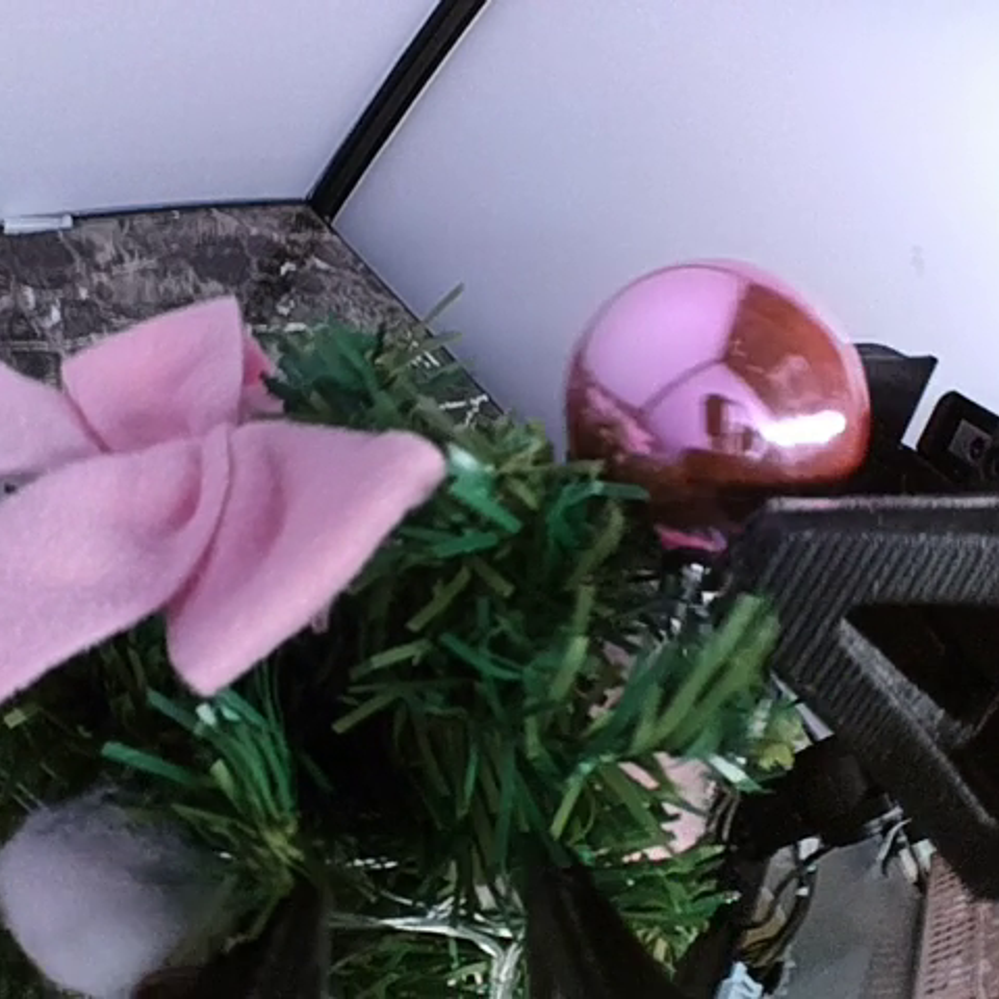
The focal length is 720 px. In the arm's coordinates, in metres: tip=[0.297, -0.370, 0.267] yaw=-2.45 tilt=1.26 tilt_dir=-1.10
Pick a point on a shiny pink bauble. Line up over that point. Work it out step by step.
Shiny pink bauble: at (716, 396)
Spot straight below the gripper: (378, 897)
Error right in the picture ≈ 0.004 m
Error up in the picture ≈ 0.045 m
Picture right, in the arm's axes = (cos(yaw), sin(yaw)) = (cos(-2.45), sin(-2.45)) = (-0.770, -0.638)
Picture up, in the arm's axes = (-sin(yaw), cos(yaw)) = (0.638, -0.770)
Move = error right · picture right + error up · picture up = 0.004 · (-0.770, -0.638) + 0.045 · (0.638, -0.770) = (0.026, -0.037) m
Goal = tip + move = (0.297, -0.370) + (0.026, -0.037) = (0.323, -0.407) m
Length of the move = √(0.026² + (-0.037)²) = 0.045 m
Lined up before the move (within 0.02 m)? 0.045 ≥ 0.02, so no
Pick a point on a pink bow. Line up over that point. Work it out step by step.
Pink bow: at (182, 510)
Spot straight below the gripper: (378, 897)
Error right in the picture ≈ -0.047 m
Error up in the picture ≈ 0.044 m
Picture right, in the arm's axes = (cos(yaw), sin(yaw)) = (cos(-2.45), sin(-2.45)) = (-0.770, -0.638)
Picture up, in the arm's axes = (-sin(yaw), cos(yaw)) = (0.638, -0.770)
Move = error right · picture right + error up · picture up = -0.047 · (-0.770, -0.638) + 0.044 · (0.638, -0.770) = (0.064, -0.004) m
Goal = tip + move = (0.297, -0.370) + (0.064, -0.004) = (0.361, -0.374) m
Length of the move = √(0.064² + (-0.004)²) = 0.064 m
Lined up before the move (within 0.02 m)? 0.064 ≥ 0.02, so no
